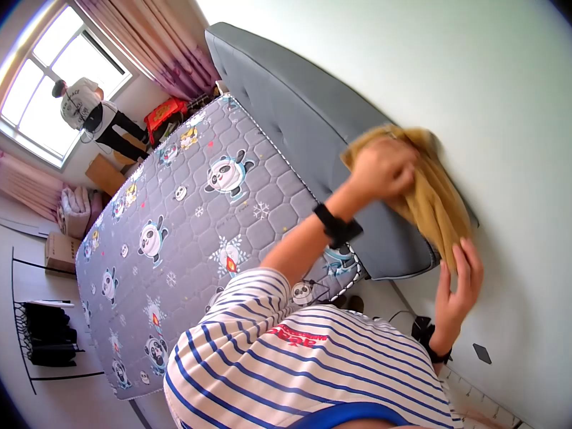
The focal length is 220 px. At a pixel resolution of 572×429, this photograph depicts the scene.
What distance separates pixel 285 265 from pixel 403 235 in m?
0.226

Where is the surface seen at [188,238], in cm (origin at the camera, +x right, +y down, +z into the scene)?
(-52.0, 12.1, 108.2)

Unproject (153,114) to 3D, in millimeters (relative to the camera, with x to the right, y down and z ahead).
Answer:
(-1476, -1131, 1933)

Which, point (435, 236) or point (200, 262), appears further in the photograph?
point (200, 262)

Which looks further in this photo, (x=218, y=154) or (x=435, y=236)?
(x=218, y=154)

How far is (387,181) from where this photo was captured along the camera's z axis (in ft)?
1.046

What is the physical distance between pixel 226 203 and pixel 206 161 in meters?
0.336

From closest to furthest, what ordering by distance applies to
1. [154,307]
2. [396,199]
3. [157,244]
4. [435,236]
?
1. [435,236]
2. [396,199]
3. [154,307]
4. [157,244]

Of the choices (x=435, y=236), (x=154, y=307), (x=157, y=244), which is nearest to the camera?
(x=435, y=236)

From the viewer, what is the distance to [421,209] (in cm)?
29.0

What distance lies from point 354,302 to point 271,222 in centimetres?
73.4

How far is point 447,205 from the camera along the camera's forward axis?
11.39 inches

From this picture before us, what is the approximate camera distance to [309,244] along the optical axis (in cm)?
36.5

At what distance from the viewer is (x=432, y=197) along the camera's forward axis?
10.76 inches

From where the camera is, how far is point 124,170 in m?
2.375

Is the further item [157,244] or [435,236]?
[157,244]

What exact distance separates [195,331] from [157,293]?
3.778ft

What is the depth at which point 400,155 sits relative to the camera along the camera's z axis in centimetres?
31.3

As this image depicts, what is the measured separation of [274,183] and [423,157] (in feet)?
2.546

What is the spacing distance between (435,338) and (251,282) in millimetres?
317

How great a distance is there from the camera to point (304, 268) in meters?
0.368

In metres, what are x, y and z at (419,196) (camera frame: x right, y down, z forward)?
(0.204, -0.031, 0.293)

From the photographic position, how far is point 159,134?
1920mm
